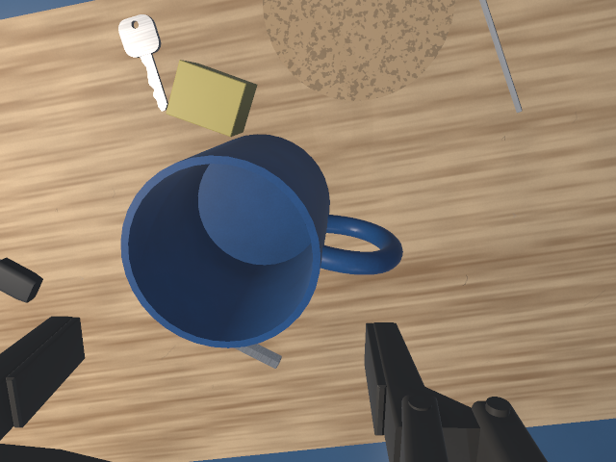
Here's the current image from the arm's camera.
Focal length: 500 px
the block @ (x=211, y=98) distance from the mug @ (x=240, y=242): 8.6 centimeters
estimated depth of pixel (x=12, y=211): 30.3 centimeters
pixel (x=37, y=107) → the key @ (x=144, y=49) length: 7.3 centimeters
